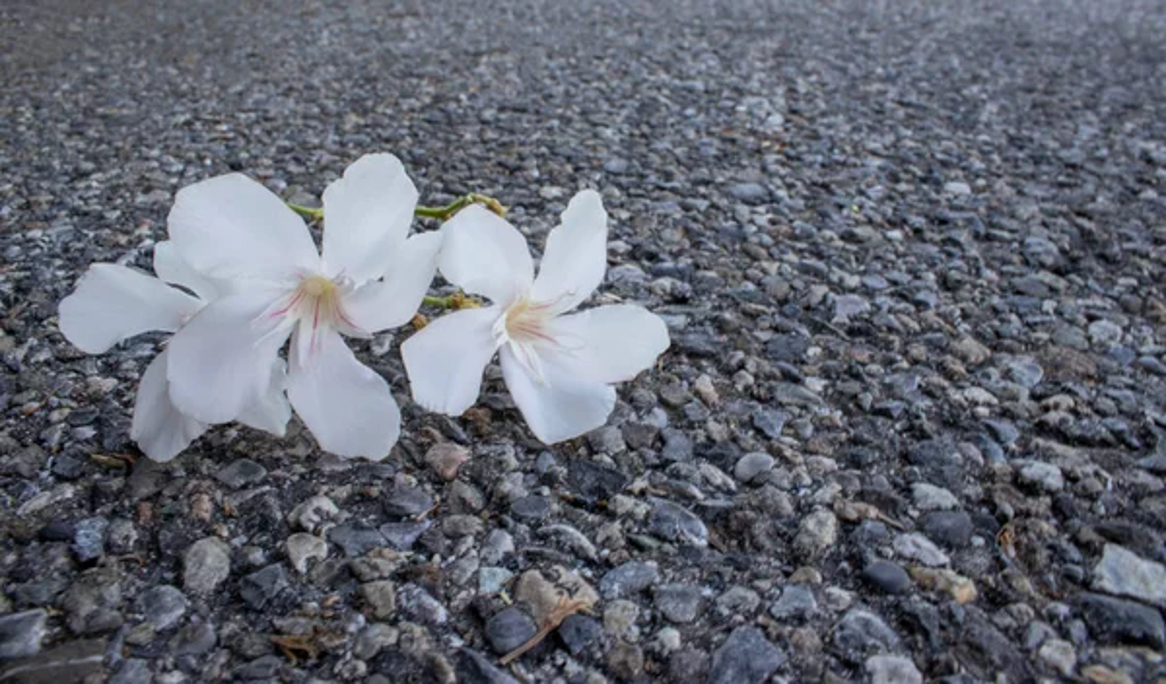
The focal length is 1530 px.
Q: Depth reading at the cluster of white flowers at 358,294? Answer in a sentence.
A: The camera is 235 mm from the cluster of white flowers at 358,294.
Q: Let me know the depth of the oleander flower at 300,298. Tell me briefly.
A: Roughly 240 mm from the viewpoint.
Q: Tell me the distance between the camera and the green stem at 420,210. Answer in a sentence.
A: The green stem at 420,210 sits about 260 mm away.
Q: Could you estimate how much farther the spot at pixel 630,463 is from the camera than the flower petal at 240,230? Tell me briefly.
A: Roughly 40 mm farther from the camera.
